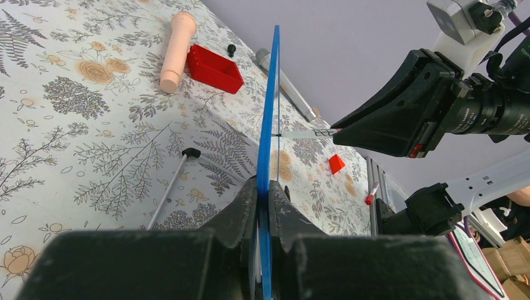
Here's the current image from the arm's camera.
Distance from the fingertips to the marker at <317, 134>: 171 mm.
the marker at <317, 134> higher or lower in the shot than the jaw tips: Higher.
